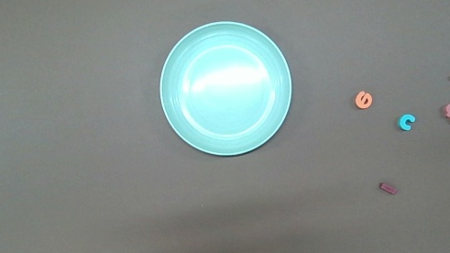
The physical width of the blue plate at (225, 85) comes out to 19.6cm.
